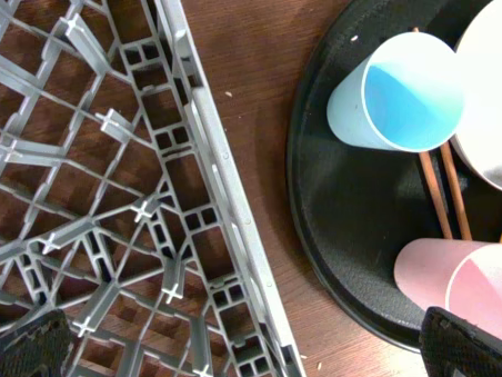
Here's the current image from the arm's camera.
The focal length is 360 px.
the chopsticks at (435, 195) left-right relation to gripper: right
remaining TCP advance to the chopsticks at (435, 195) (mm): 231
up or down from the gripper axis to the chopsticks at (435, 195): down
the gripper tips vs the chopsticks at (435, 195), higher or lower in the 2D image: lower
